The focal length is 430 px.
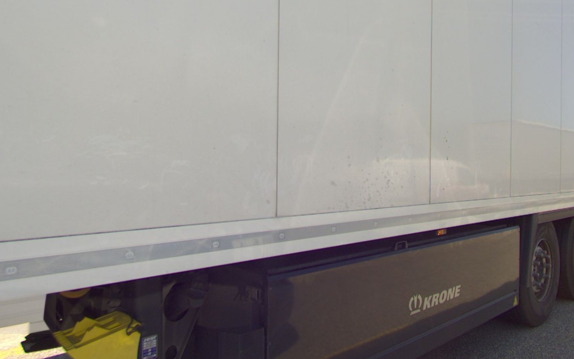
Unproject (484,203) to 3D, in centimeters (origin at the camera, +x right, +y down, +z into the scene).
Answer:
(135, 16, 293)

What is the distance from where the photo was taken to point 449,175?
274cm

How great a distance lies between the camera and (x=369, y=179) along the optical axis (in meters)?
2.21

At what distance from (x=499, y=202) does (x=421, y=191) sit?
94cm

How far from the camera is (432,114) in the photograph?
103 inches

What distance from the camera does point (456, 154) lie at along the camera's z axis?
277 cm

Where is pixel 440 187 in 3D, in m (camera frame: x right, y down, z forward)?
(0.95, 0.05, 2.64)

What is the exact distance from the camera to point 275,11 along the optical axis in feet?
4.61

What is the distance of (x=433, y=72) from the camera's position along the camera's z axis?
2578mm

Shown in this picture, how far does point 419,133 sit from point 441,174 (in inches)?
12.6

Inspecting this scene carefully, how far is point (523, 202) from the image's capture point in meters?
3.52

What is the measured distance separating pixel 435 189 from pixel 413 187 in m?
0.25

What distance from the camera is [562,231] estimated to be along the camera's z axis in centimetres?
477

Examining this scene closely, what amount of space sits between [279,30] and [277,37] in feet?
0.09

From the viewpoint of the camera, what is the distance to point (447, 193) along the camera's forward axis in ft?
8.97

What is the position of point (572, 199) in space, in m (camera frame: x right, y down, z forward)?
(2.98, 0.19, 4.45)
